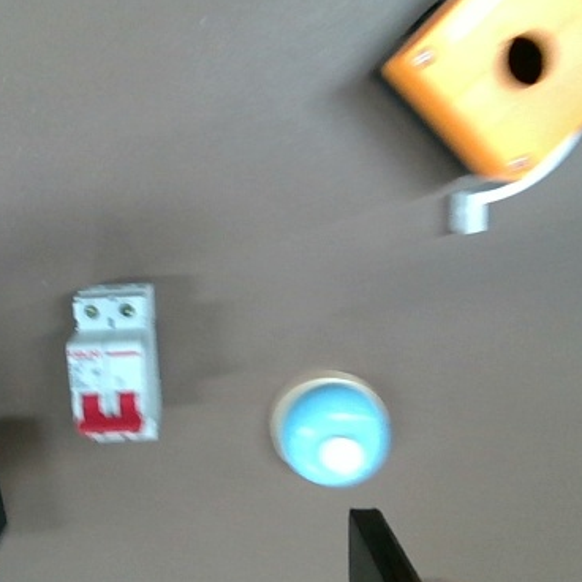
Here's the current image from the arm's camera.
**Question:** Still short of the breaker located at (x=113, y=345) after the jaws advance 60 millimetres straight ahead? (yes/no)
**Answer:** yes

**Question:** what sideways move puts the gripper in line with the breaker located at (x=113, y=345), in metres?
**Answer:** 0.033 metres left

